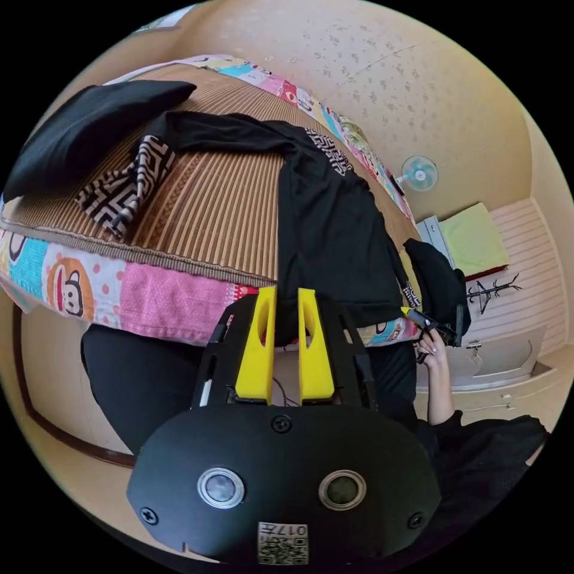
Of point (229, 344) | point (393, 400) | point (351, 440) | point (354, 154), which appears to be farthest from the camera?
point (354, 154)

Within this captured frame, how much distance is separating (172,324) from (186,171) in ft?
0.702

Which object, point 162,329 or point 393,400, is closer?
point 162,329

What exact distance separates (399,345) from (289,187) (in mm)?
673

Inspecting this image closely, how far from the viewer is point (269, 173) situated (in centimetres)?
27.9

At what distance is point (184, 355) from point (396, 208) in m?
1.369

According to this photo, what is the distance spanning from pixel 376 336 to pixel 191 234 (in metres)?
0.480

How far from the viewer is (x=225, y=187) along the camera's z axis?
21.6 centimetres

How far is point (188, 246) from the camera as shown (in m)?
0.168

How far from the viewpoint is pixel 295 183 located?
280mm

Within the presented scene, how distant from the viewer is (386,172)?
1.308 meters

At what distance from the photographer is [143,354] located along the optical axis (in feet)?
0.458

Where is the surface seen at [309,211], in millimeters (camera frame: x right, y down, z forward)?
(37, -154, 291)

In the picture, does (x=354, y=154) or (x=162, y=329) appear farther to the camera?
(x=354, y=154)

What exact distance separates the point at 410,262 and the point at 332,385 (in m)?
0.855

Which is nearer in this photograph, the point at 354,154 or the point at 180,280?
the point at 180,280

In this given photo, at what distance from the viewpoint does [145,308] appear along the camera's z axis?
5.53 inches

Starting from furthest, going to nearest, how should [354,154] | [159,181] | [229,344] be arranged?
1. [354,154]
2. [159,181]
3. [229,344]

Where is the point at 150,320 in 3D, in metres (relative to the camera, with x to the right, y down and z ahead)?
(-0.150, 0.028, 0.144)

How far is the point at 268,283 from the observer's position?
0.221m

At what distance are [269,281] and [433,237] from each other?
9.170 ft

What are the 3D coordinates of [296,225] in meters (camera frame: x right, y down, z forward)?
(0.012, -0.114, 0.264)

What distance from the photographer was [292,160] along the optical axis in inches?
11.64
